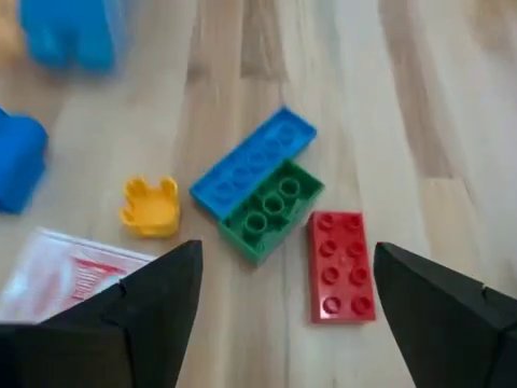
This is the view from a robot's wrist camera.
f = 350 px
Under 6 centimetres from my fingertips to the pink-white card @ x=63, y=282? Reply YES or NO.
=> NO
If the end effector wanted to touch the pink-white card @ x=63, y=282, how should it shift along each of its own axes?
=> 11 centimetres to the left / 5 centimetres down / 6 centimetres forward
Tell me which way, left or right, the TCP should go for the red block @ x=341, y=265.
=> right
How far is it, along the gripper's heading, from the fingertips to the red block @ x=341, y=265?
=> around 8 centimetres
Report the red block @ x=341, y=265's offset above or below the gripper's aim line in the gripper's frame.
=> 5 centimetres down
